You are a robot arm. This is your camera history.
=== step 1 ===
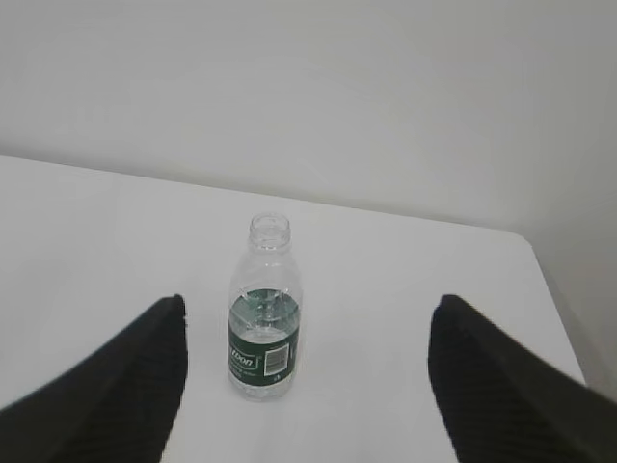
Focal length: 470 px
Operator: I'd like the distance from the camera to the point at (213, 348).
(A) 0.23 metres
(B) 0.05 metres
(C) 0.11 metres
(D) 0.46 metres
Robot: D
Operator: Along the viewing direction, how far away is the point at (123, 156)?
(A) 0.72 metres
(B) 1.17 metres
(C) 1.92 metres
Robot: A
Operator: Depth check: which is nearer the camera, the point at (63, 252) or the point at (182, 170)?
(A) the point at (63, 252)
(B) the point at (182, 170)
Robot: A
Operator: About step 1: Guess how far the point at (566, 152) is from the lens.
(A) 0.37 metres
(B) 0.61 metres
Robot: B
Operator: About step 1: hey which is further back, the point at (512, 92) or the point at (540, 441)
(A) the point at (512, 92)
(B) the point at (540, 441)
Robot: A
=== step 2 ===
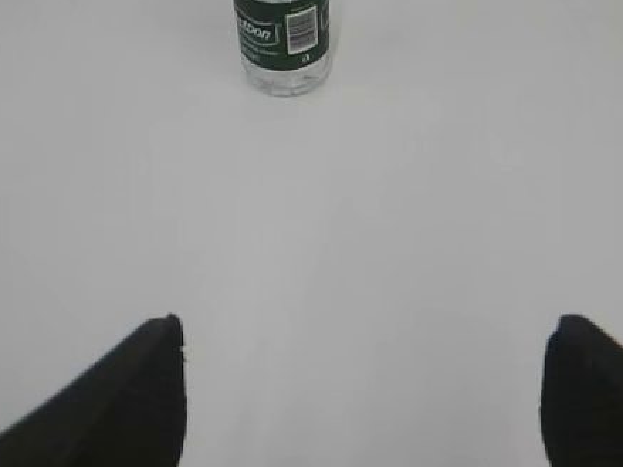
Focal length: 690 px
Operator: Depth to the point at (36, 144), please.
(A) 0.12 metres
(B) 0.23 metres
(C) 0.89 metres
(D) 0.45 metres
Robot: D
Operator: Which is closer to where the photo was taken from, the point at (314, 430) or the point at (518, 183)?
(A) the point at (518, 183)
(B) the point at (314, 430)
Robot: B
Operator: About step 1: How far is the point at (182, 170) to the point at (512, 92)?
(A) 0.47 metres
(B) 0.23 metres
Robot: A
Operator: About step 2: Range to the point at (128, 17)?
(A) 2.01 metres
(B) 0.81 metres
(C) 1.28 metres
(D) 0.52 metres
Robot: D
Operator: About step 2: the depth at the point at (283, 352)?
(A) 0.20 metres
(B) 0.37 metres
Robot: B
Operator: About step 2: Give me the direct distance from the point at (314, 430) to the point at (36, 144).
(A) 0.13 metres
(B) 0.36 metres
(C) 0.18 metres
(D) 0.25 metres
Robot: D
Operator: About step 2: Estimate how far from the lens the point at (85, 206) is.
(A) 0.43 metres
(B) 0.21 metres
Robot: A
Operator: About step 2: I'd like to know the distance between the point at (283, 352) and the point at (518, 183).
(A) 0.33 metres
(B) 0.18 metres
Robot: B
